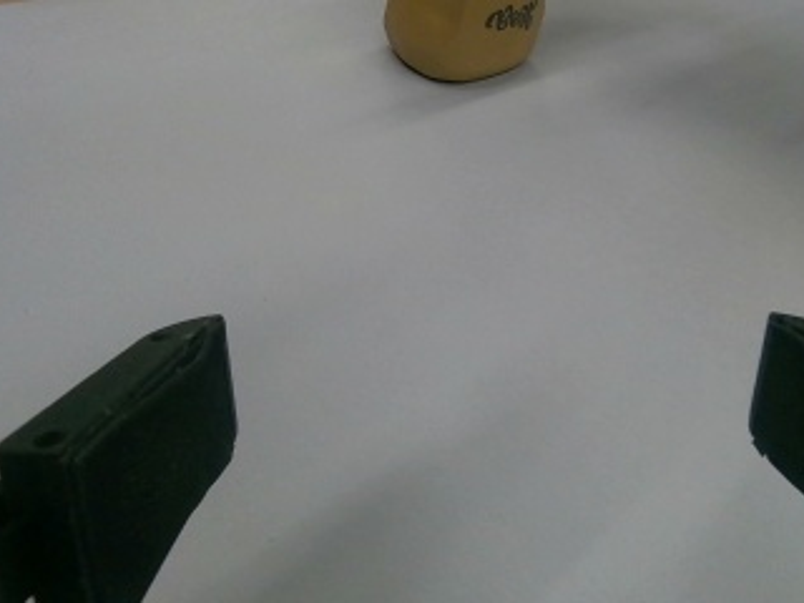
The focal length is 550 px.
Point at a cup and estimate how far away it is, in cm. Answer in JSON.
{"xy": [463, 36], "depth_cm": 26.5}
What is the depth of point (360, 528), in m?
0.134
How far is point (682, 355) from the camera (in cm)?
18.1
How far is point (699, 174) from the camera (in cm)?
25.4
